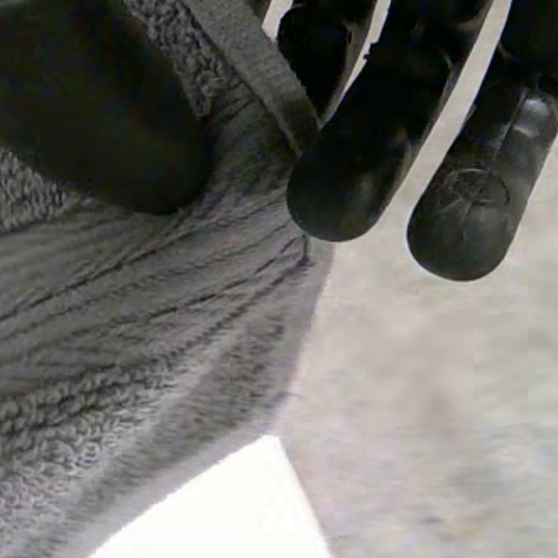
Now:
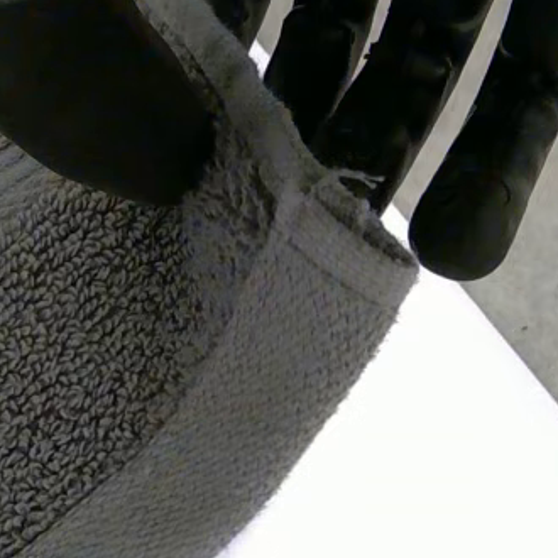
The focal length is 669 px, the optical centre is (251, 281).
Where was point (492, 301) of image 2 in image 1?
[320, 506]
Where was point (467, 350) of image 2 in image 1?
[282, 556]
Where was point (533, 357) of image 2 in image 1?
out of view
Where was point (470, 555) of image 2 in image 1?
out of view
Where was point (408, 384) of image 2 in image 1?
out of view
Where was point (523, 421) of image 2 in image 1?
out of view
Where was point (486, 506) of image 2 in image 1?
out of view
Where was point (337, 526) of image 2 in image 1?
out of view
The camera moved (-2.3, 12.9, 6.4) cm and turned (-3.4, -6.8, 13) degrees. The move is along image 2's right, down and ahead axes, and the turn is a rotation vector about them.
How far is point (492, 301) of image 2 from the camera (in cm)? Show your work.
Same point in image 1: (320, 506)
Lens distortion: small
Corrected for the turn = (320, 506) rotated by (3.4, 6.8, -13) degrees = (444, 437)
Shift in y = 437 - 301 = 136 px
Pixels from centre = 437 - 281 = 156 px
Depth = (focal length * move down - pixels from centre * move ahead) / shift = (669 * 12.9 - 156 * 6.4) / 136 = (8630.1 - 998.4) / 136 = 7631.7 / 136 = 56.1 cm
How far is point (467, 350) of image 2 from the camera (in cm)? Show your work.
Same point in image 1: (282, 556)
Lens distortion: small
Corrected for the turn = (282, 556) rotated by (3.4, 6.8, -13) degrees = (417, 493)
Shift in y = 493 - 350 = 143 px
Pixels from centre = 493 - 281 = 212 px
Depth = (focal length * move down - pixels from centre * move ahead) / shift = (669 * 12.9 - 212 * 6.4) / 143 = (8630.1 - 1356.8) / 143 = 7273.3 / 143 = 50.9 cm
